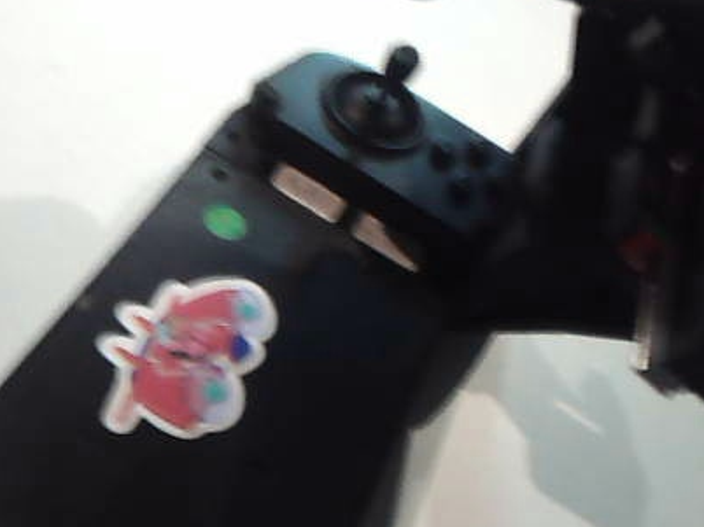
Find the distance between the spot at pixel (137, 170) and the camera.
approximately 23.3 centimetres

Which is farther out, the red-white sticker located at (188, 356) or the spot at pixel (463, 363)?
the spot at pixel (463, 363)

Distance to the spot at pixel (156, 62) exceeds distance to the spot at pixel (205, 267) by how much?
approximately 6.9 centimetres

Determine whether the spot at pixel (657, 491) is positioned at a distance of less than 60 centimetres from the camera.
yes

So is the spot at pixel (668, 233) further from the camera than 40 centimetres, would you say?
no

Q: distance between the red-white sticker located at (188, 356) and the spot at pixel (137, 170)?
approximately 8.1 centimetres

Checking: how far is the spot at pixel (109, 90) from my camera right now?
approximately 24.3 centimetres

